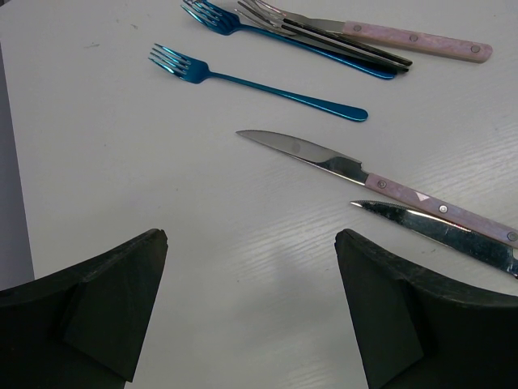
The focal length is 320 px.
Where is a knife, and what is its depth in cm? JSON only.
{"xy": [468, 242], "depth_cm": 22.3}
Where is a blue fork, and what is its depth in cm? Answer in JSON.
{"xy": [193, 70], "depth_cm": 30.8}
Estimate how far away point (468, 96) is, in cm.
24.3
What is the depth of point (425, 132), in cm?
24.7
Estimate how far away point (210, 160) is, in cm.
29.2
